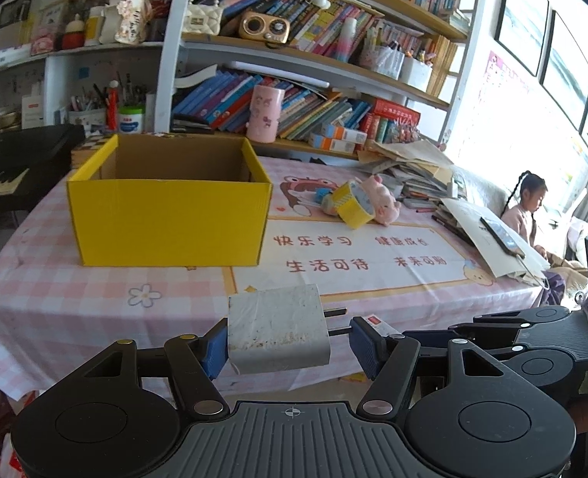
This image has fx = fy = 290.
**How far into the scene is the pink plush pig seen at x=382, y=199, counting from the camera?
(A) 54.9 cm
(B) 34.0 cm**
A

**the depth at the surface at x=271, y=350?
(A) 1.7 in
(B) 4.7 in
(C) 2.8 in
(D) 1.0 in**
B

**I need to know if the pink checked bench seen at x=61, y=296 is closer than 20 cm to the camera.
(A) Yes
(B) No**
B

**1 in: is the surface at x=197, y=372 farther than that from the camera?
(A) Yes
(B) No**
A

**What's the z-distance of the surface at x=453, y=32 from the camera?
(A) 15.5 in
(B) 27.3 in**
B

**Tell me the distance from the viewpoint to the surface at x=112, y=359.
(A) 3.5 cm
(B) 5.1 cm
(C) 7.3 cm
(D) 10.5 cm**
C

